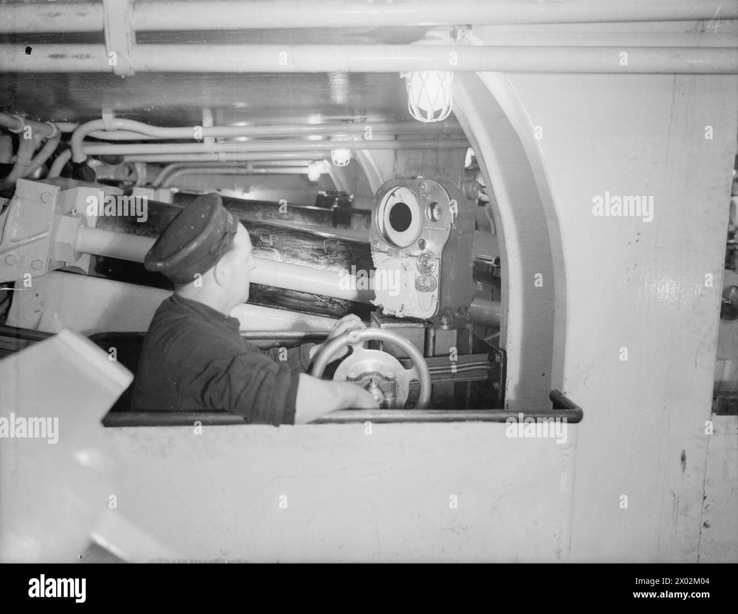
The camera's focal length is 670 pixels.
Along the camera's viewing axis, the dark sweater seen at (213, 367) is 1722mm out.
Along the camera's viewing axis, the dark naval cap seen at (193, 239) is 1766mm out.
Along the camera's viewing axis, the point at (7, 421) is 1741mm out.
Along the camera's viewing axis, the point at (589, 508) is 1936mm out.
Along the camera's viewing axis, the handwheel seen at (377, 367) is 1963mm out.
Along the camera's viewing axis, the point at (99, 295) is 2847mm out.
